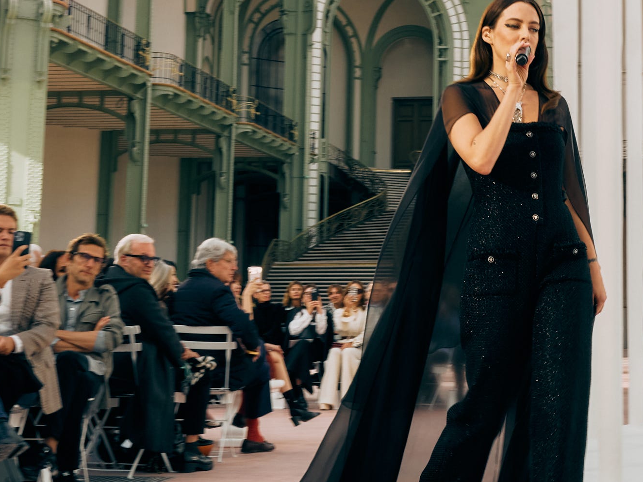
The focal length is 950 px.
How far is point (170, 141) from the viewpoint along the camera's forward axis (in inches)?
824

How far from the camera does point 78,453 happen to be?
15.4 ft

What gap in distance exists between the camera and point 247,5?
27.6 m

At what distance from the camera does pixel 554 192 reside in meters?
2.48

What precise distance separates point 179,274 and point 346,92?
35.8ft

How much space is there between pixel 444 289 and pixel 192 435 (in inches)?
140

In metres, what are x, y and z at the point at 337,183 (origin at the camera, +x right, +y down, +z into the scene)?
(0.48, -1.75, 28.86)

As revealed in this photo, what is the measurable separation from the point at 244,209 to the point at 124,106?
9285 mm

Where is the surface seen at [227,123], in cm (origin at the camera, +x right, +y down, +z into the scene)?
(-208, -259, 2102)

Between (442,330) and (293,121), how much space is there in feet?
72.5

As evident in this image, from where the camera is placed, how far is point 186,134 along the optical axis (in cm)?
2212

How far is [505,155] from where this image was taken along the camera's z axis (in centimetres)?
249

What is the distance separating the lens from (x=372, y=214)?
25.6m

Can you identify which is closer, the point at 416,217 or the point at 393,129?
the point at 416,217

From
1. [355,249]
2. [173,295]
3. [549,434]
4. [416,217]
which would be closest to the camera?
[549,434]

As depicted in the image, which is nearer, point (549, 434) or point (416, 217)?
point (549, 434)

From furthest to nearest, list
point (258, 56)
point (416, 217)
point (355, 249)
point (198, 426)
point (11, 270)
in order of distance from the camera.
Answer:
1. point (258, 56)
2. point (355, 249)
3. point (198, 426)
4. point (11, 270)
5. point (416, 217)

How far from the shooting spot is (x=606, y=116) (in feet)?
11.2

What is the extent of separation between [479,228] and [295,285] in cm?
1008

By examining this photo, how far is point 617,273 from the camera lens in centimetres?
338

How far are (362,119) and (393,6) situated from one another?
3948 mm

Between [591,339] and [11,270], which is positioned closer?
[591,339]

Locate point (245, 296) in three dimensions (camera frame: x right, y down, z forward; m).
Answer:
(-0.73, 0.53, 9.09)
